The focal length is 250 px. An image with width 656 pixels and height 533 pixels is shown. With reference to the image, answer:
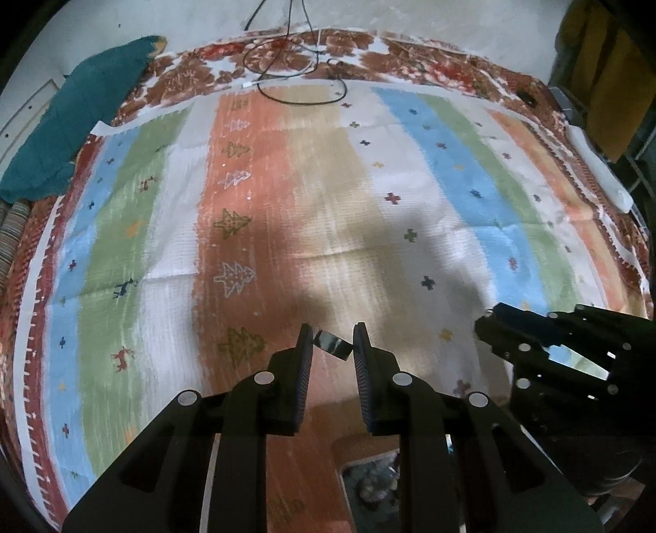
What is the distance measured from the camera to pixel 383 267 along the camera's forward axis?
9.86 inches

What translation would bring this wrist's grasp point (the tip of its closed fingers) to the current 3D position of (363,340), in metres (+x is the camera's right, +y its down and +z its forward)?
(0.014, -0.005, -0.026)

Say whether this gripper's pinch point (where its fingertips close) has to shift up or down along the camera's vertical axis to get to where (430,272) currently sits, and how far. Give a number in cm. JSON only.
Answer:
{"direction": "up", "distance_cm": 3.2}

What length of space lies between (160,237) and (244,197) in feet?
0.367

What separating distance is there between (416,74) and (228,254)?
27.01 inches

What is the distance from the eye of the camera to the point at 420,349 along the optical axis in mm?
216

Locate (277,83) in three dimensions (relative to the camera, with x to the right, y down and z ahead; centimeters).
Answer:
(-11.5, -39.2, 41.3)

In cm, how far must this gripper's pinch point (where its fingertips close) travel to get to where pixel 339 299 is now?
10.1

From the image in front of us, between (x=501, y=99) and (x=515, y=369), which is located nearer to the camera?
(x=515, y=369)

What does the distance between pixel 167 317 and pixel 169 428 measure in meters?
0.189

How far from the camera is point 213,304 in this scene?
214 millimetres

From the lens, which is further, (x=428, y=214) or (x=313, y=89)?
(x=313, y=89)

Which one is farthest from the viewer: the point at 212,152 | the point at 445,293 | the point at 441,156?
the point at 441,156

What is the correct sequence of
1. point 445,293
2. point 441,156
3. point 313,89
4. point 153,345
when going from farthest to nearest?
point 313,89, point 441,156, point 445,293, point 153,345

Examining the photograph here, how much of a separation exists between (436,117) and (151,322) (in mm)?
573

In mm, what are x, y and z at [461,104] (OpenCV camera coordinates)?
(328, -420, 474)

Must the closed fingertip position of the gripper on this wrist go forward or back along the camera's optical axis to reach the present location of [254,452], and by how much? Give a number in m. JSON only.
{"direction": "back", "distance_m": 0.085}

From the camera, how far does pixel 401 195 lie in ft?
0.970

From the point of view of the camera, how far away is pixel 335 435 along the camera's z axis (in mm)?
175

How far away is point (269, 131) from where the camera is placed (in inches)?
13.09

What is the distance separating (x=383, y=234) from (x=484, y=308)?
0.138 meters

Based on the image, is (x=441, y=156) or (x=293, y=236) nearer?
(x=293, y=236)

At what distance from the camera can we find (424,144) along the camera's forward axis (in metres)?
0.355

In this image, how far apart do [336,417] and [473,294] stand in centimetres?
18.6

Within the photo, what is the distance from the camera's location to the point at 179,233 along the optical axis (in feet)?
0.796

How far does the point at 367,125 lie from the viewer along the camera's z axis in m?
0.362

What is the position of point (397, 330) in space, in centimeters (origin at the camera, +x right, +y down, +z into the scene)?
(6.0, 5.5, 22.3)
